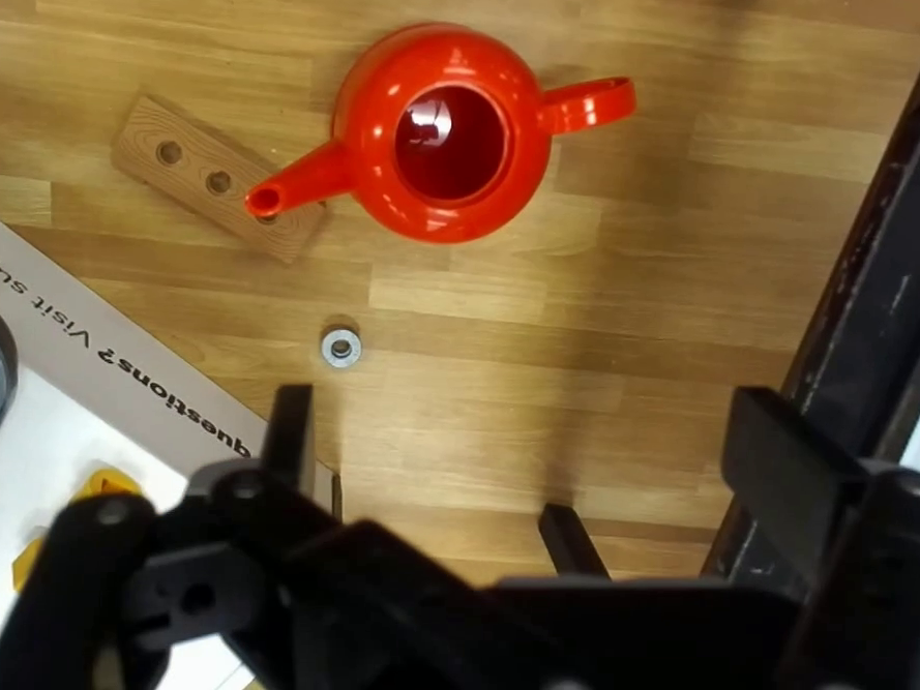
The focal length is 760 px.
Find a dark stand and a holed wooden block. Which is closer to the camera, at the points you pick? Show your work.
Dark stand: at (879, 287), depth ≈ 23.8 cm
Holed wooden block: at (196, 167), depth ≈ 41.1 cm
Compare the depths: 23.8 < 41.1
Answer: dark stand
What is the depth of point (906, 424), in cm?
25.2
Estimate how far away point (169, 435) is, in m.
0.383
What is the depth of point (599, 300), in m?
0.456
